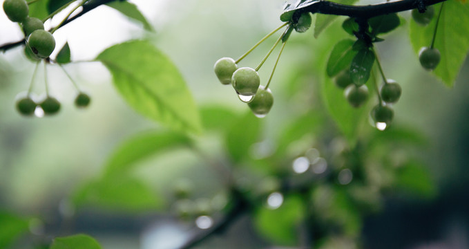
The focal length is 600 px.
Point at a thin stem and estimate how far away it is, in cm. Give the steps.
Position in the image: (260, 42)
Edges: (235, 62), (287, 22)
Apparent size = √((287 − 235)² + (62 − 22)²) = 66 px
Actual size ≈ 2.0 cm
Depth = focal length × actual size / apparent size = 600 × 2.0 / 66 = 18.2 cm
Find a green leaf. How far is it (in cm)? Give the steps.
Position in the image: (151, 84)
Edges: (111, 47), (199, 131)
Apparent size = √((199 − 111)² + (131 − 47)²) = 122 px
Actual size ≈ 4.8 cm
Depth = focal length × actual size / apparent size = 600 × 4.8 / 122 = 23.6 cm
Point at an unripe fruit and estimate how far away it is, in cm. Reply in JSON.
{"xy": [262, 102], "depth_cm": 18.7}
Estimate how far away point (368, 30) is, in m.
0.191
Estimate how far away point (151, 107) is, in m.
0.239
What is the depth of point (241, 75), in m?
0.174
